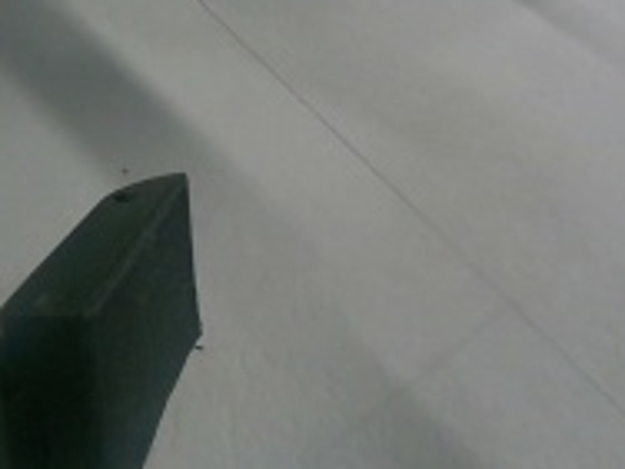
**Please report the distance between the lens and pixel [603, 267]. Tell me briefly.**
Maybe 6.9 inches.

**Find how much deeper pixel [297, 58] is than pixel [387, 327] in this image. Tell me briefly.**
About 1.9 inches.

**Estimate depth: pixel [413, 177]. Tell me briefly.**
Estimated at 7.4 inches.

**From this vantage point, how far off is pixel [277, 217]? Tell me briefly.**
Roughly 7.1 inches from the viewpoint.

